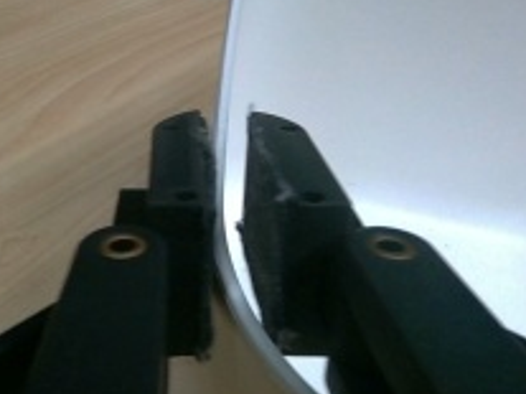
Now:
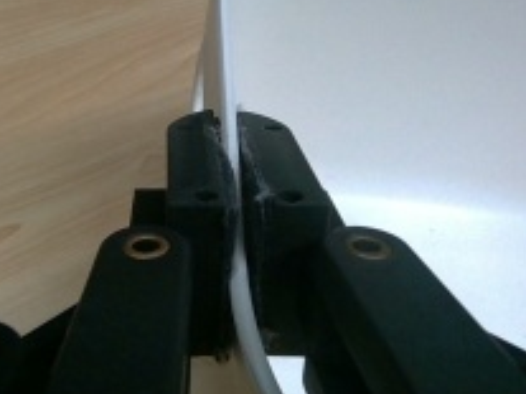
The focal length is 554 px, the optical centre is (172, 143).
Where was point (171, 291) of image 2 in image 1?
on the gripper
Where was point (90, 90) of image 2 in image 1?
out of view
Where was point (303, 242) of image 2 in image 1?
on the gripper
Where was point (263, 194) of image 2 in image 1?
on the gripper
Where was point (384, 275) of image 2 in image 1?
on the gripper
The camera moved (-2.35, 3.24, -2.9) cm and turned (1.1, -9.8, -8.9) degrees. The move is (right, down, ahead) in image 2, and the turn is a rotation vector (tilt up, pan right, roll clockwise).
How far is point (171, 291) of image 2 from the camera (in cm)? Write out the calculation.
Same point in image 1: it moves with the camera, so can't triangulate
Depth ≈ 6.5 cm
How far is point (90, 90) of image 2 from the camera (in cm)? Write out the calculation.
Same point in image 1: out of view, so can't triangulate
Depth ≈ 31.2 cm
